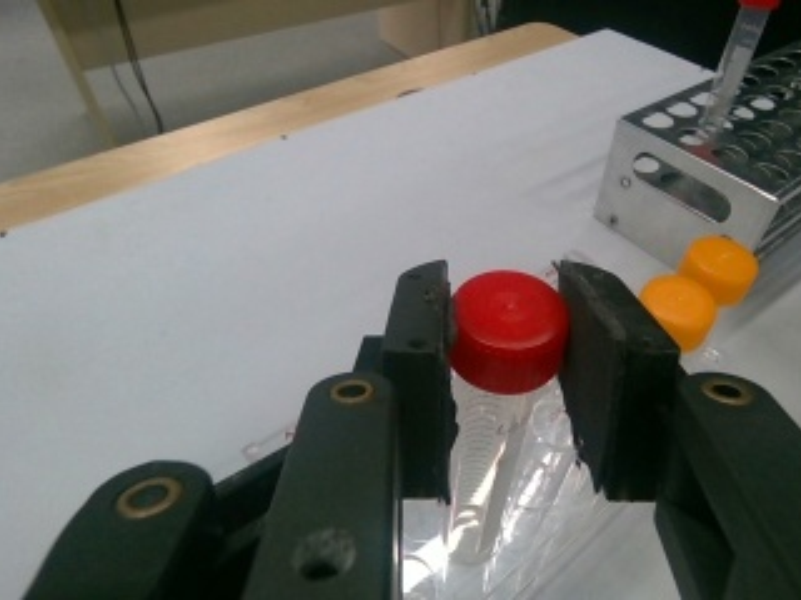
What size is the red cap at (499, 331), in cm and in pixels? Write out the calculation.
True span ≈ 2.0 cm
Opposite edges: (457, 330), (567, 335)
Span in the image = sqrt((567 - 457)^2 + (335 - 330)^2) = 110 px
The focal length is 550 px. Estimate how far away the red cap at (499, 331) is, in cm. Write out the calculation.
Depth = focal length * true span / span in the image = 550 * 2.0 / 110 = 10.0 cm
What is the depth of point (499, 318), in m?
0.098
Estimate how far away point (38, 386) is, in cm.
26.8
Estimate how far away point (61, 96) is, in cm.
190.7
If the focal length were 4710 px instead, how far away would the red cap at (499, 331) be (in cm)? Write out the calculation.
Depth = focal length * true span / span in the image = 4710 * 2.0 / 110 = 85.6 cm
